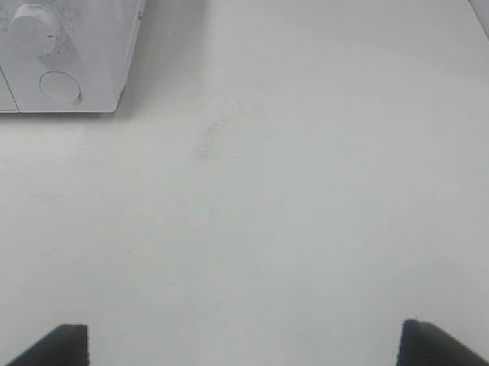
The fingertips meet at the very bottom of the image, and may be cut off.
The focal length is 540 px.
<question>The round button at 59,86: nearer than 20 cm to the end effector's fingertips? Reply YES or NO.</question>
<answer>NO</answer>
